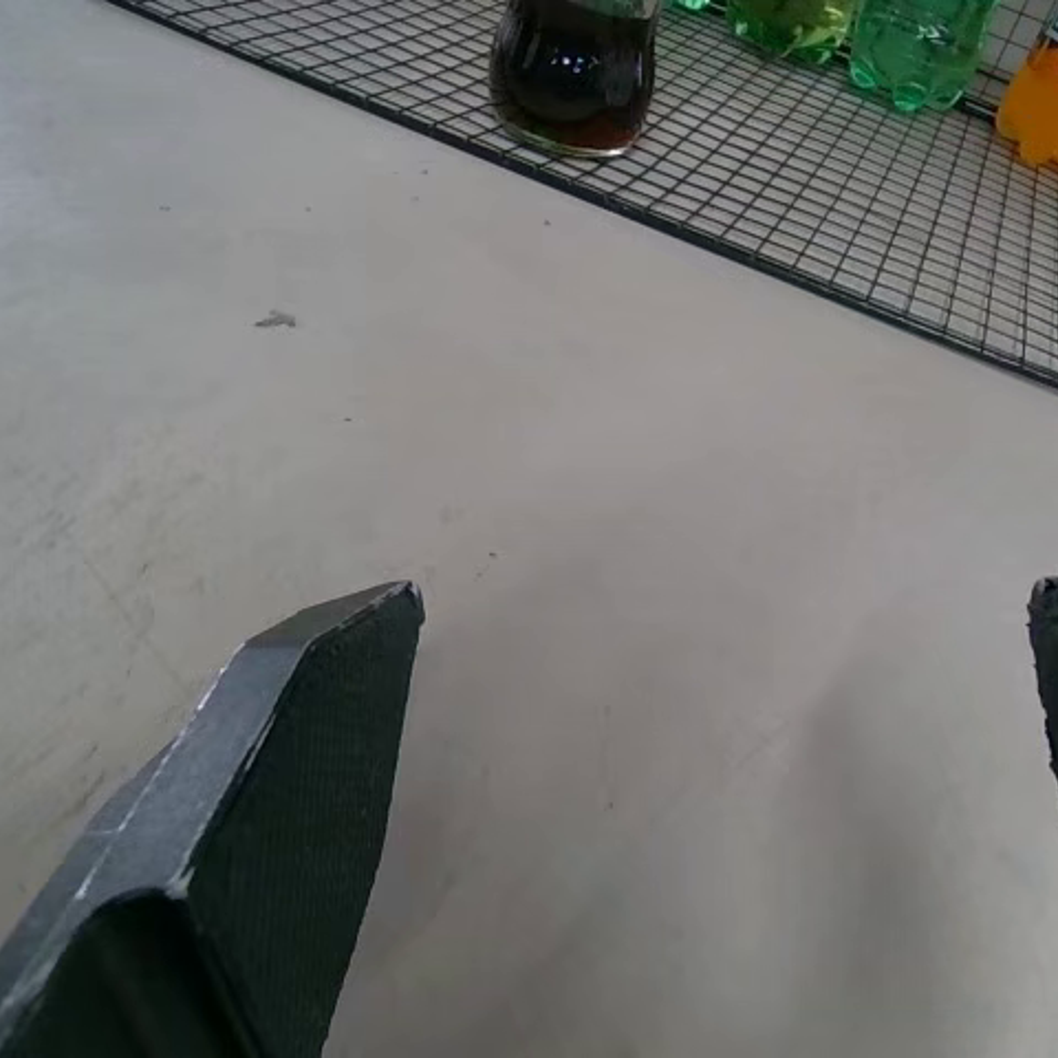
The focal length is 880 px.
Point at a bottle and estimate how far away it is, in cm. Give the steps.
Pixel: (571, 60)
Opposite edges: (490, 70), (653, 80)
Size in the image = √((653 - 490)² + (80 - 70)²) = 163 px
Physical size ≈ 5.1 cm
Depth = focal length × physical size / size in the image = 880 × 5.1 / 163 = 27.5 cm
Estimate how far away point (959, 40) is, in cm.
39.8
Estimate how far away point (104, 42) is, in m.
0.259
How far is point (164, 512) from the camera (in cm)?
14.0
